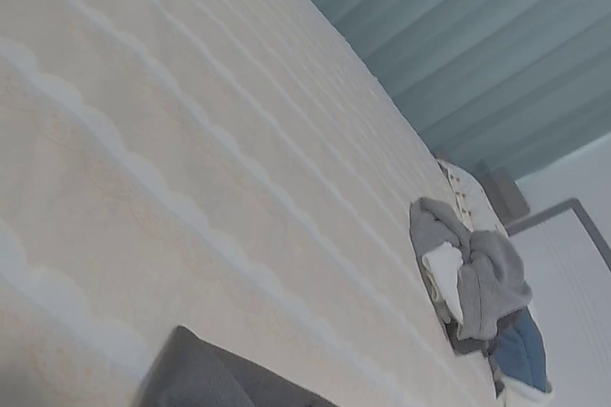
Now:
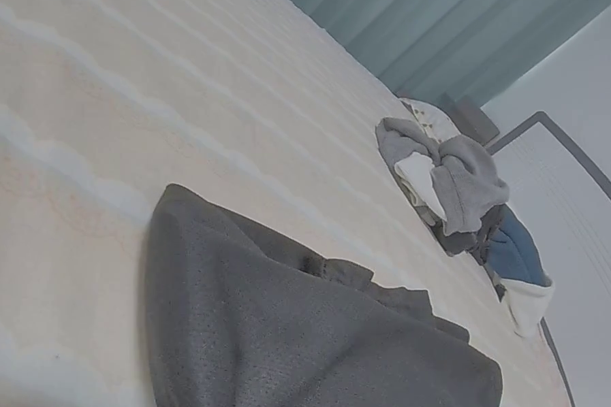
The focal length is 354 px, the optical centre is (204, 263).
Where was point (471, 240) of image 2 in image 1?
[482, 345]
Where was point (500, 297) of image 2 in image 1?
[497, 393]
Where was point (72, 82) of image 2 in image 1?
[86, 173]
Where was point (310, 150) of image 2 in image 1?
[340, 248]
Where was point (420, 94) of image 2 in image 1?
[458, 157]
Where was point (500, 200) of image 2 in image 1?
[521, 306]
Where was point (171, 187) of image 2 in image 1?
[176, 331]
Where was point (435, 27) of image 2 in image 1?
[487, 93]
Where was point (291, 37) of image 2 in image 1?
[342, 91]
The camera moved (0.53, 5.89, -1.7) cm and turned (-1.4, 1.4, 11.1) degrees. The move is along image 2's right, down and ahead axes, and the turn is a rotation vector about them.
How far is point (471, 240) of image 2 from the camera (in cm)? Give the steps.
Same point in image 1: (482, 345)
Lens distortion: too large to triangulate
Depth ≈ 40.7 cm
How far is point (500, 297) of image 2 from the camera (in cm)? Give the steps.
Same point in image 1: (497, 393)
Lens distortion: too large to triangulate
Depth ≈ 55.1 cm
